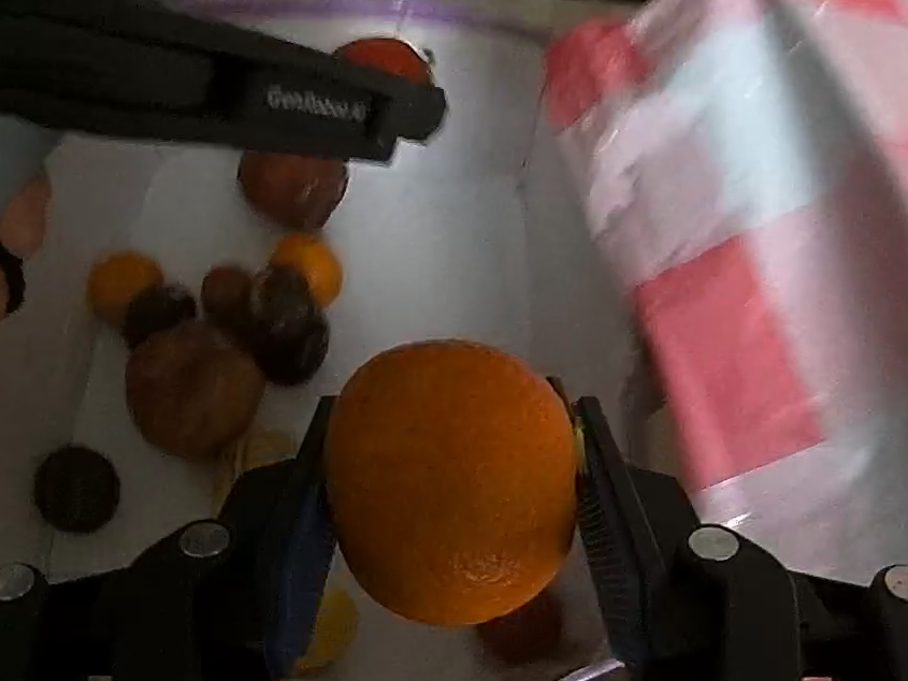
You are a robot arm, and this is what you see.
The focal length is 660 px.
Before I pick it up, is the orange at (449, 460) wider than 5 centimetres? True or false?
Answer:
False.
